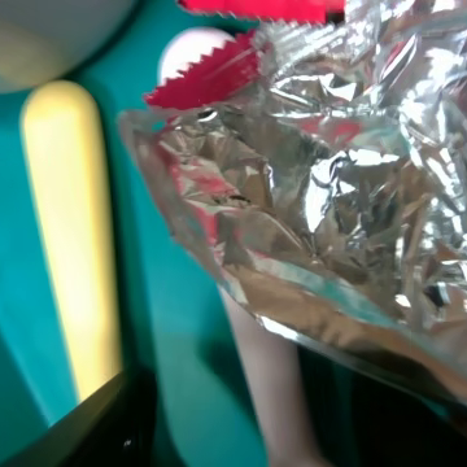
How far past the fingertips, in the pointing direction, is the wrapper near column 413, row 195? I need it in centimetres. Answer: 0.9 cm
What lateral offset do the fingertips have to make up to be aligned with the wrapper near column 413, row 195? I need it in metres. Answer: 0.033 m to the right
